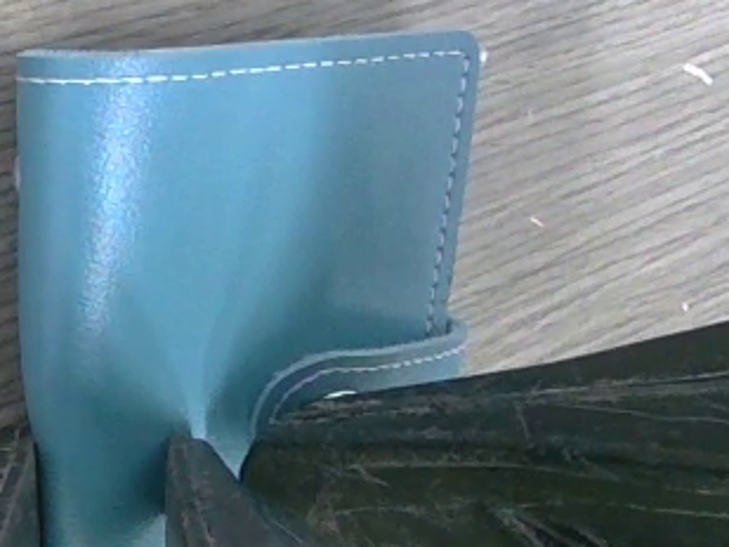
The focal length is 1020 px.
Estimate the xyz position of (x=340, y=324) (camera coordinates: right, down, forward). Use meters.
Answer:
(-0.004, 0.008, 0.158)

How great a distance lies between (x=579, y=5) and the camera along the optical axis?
0.200 meters

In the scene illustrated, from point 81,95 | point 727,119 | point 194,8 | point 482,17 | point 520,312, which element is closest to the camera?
point 81,95

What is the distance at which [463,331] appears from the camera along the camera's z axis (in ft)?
0.593

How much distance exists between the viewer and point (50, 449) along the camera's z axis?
12.8cm

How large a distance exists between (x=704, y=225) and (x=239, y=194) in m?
0.139

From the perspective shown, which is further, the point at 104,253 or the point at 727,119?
the point at 727,119

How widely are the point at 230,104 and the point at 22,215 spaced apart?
0.030 m

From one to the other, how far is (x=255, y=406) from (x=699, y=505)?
0.060 m

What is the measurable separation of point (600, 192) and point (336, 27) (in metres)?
0.076

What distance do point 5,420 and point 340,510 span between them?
5.0cm

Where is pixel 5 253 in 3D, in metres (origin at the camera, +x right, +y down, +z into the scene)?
(-0.050, -0.003, 0.136)

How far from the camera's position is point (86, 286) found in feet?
0.406

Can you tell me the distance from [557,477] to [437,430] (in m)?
0.016

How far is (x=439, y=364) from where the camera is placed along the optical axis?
6.88 inches

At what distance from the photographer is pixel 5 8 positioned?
0.129 m

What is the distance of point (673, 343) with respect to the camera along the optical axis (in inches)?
5.22

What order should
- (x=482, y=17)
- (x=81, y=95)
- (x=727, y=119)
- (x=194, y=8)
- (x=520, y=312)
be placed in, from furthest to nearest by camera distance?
(x=727, y=119) > (x=520, y=312) > (x=482, y=17) > (x=194, y=8) > (x=81, y=95)

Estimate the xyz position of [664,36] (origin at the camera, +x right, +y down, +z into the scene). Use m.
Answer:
(0.055, -0.045, 0.218)

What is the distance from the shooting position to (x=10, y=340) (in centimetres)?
14.0

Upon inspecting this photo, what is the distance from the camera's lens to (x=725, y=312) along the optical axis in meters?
0.259

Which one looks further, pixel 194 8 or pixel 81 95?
pixel 194 8

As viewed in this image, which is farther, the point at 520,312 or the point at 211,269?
the point at 520,312
